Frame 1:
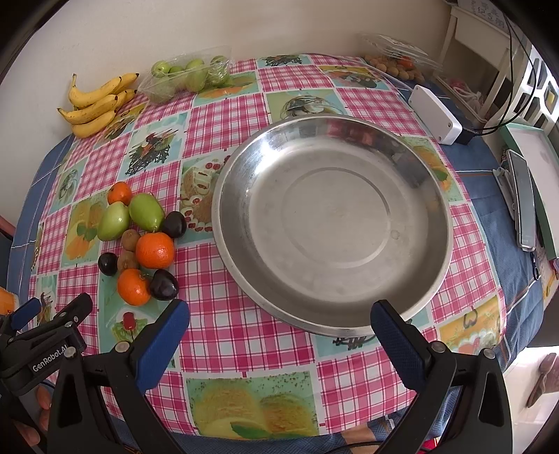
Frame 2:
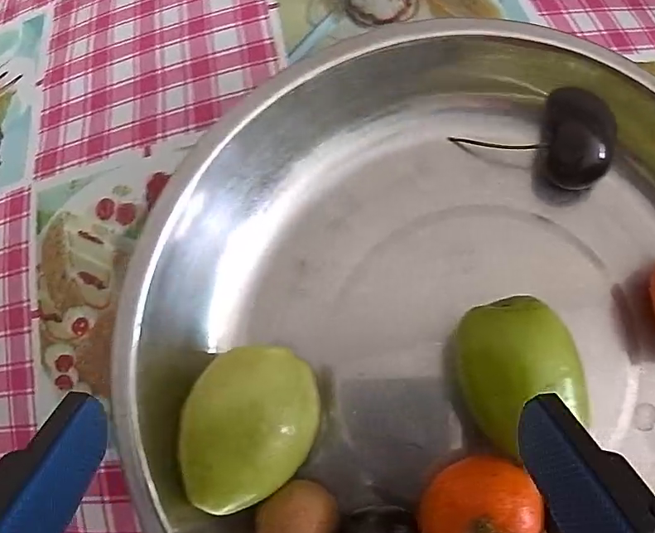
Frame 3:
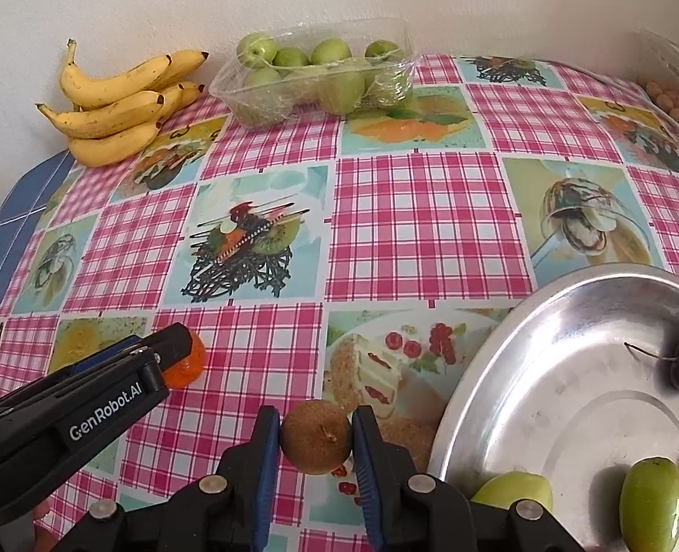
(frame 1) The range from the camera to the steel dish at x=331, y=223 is 0.206 m.
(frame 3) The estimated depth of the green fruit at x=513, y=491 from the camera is 0.113 m.
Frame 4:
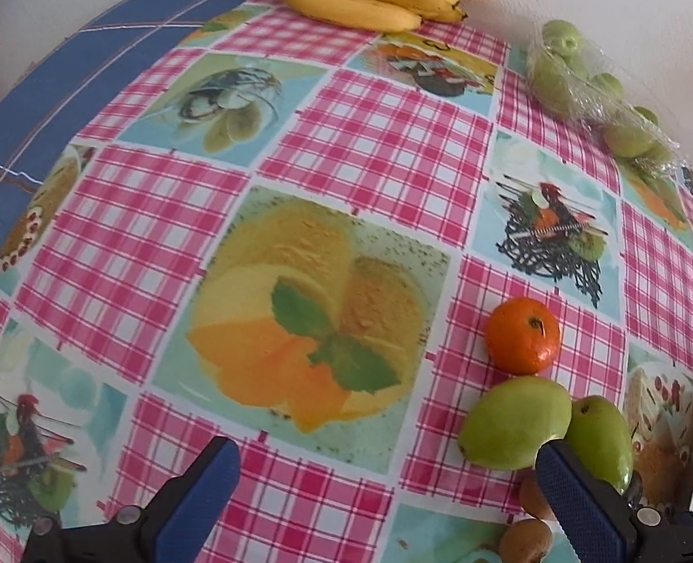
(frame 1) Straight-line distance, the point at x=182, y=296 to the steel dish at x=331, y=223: 0.162 m.
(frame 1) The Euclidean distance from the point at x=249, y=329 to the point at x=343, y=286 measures 0.091 m.
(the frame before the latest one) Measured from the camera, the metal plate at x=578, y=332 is 0.161 m away.
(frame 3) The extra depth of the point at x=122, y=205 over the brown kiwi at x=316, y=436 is 0.207 m.
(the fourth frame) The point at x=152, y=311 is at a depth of 0.156 m.
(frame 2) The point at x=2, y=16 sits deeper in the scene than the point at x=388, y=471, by 0.085 m.
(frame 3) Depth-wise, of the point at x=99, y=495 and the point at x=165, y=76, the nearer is the point at x=99, y=495.
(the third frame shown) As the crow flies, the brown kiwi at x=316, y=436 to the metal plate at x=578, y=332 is 0.149 m.
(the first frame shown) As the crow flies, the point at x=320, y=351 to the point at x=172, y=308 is 0.127 m.
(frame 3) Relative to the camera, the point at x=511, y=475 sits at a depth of 0.121 m.
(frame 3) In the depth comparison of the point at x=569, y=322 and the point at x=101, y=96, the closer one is the point at x=569, y=322.
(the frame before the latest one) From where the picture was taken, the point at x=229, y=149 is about 0.314 m away.
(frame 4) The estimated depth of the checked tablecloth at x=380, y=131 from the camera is 0.216 m.
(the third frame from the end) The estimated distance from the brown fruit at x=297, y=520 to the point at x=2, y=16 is 0.321 m.
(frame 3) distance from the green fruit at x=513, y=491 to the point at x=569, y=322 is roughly 0.091 m
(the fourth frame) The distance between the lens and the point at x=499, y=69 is 0.286 m.
